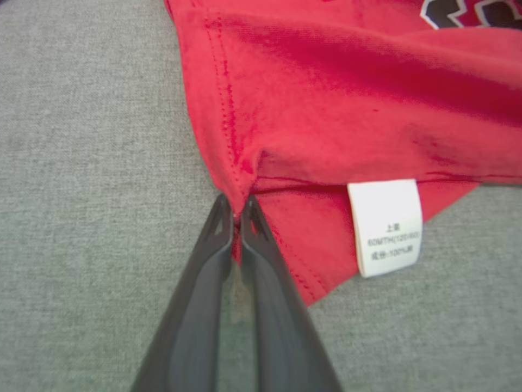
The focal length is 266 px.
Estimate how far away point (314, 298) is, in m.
0.090
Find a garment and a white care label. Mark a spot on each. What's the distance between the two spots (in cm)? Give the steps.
Garment: at (343, 108), depth ≈ 10.6 cm
White care label: at (389, 225), depth ≈ 9.1 cm
Difference in the image plane ≈ 4.6 cm
Depth difference = 10.6 − 9.1 = 1.5 cm
Total distance = √(difference in the image plane² + depth difference²) = √(4.6² + 1.5²) = 4.8 cm
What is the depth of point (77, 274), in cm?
9.7
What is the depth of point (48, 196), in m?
0.106
